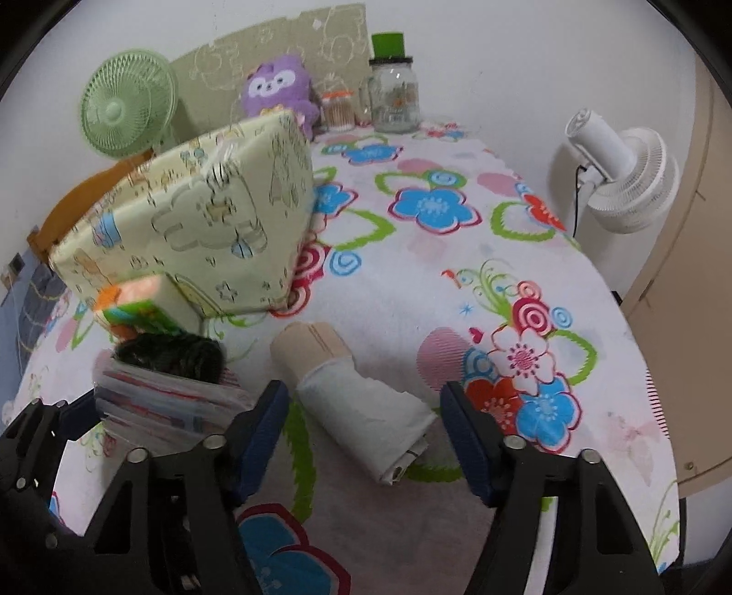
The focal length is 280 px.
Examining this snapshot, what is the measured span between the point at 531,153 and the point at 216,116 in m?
0.75

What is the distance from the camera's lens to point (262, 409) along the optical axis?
0.303ft

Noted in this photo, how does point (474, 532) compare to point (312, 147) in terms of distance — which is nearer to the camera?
point (474, 532)

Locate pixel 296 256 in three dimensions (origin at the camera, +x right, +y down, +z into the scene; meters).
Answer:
(-0.046, -0.039, 0.188)

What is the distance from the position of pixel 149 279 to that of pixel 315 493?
149 mm

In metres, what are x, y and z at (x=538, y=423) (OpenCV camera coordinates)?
(0.084, 0.053, 0.109)

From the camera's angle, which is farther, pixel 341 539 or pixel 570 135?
pixel 570 135

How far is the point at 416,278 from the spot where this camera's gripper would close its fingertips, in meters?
0.08

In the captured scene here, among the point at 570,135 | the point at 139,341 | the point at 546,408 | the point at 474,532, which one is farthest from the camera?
the point at 570,135

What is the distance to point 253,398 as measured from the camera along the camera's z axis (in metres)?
0.14

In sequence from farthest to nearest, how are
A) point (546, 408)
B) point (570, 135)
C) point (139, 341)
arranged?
point (570, 135) > point (139, 341) > point (546, 408)

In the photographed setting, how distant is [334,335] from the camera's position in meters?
0.15

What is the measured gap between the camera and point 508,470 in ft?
0.21

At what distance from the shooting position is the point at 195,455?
0.07 meters

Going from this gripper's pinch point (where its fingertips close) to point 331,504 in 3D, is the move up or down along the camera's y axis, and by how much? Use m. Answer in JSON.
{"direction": "down", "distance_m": 0.046}

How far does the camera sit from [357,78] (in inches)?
16.63

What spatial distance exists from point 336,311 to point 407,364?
0.178 ft

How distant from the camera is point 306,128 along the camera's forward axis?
40.1cm

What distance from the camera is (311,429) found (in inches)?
4.89

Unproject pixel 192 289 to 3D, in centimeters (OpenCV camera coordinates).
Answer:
(-10.5, -1.5, 14.9)

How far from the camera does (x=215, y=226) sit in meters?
0.12

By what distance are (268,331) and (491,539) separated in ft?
0.51

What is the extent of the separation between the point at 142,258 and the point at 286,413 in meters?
0.12

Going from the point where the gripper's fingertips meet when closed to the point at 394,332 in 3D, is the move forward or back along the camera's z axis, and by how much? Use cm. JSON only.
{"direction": "forward", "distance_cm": 2.5}

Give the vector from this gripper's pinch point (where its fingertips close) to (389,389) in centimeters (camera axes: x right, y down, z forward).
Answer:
(1.0, -0.3, -0.9)

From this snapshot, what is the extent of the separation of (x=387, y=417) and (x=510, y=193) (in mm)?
257
